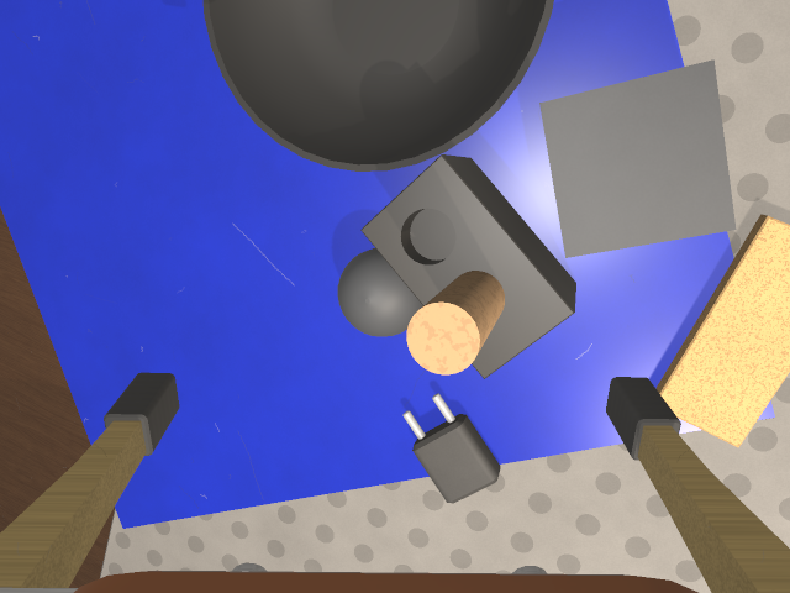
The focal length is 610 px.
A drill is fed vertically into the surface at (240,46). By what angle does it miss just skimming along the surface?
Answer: 29°.
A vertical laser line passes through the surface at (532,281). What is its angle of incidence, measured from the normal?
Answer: 0°.
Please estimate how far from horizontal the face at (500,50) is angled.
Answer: 46°.
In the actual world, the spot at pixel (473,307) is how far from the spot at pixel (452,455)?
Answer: 6 in.
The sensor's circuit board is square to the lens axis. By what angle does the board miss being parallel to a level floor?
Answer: 20°.
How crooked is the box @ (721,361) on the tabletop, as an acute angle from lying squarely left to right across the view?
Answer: 67°.
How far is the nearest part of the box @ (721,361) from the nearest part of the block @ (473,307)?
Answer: 2 in.
